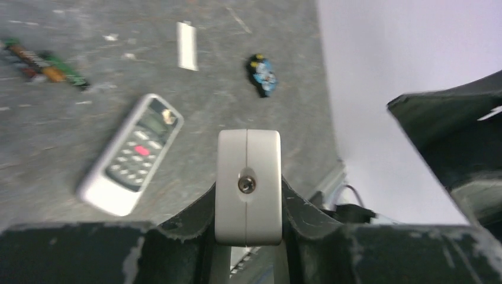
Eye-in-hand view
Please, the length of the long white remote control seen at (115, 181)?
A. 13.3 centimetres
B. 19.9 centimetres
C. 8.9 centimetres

A. 13.3 centimetres

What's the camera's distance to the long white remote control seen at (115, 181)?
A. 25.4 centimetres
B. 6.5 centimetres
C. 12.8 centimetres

A. 25.4 centimetres

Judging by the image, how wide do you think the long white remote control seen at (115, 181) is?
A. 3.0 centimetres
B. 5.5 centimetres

B. 5.5 centimetres

